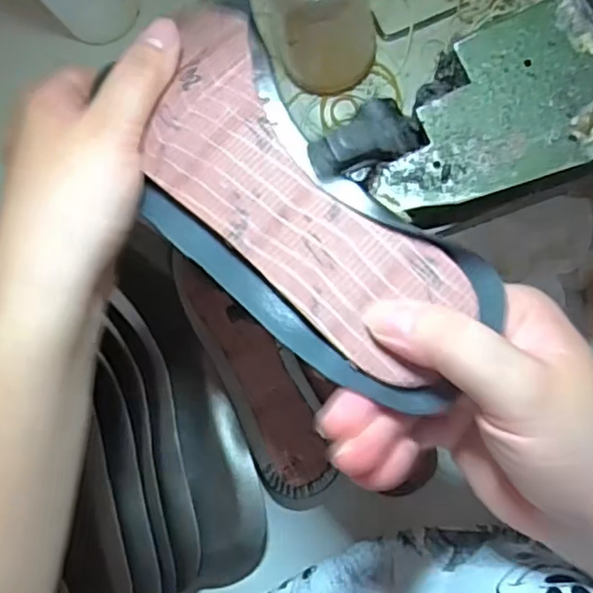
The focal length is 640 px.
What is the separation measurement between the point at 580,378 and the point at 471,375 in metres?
0.040

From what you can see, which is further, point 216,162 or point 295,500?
point 295,500

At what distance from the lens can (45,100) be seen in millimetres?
261

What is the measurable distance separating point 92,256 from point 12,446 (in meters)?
0.075

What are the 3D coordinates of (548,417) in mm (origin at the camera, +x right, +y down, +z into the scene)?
(81, 39, 203)

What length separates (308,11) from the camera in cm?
35.7

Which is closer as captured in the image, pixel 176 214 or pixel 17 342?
pixel 17 342

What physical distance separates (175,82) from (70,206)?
0.073 metres

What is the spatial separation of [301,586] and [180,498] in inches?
3.55

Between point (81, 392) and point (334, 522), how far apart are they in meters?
0.218

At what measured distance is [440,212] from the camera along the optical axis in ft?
0.824

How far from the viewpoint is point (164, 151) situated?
259 mm

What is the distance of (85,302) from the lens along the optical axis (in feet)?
0.807

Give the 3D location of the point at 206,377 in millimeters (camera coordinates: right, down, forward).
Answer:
(-58, 52, 414)

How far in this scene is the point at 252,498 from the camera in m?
0.404

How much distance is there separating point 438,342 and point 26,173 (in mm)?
165

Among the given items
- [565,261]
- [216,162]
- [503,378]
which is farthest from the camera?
[565,261]

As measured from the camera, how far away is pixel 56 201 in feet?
0.778

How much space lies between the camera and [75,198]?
23.8 centimetres

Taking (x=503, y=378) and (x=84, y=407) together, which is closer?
(x=503, y=378)

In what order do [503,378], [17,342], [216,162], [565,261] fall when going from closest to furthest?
1. [503,378]
2. [17,342]
3. [216,162]
4. [565,261]

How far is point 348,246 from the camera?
0.780 feet

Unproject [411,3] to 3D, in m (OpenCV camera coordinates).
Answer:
(0.080, -0.205, 0.440)
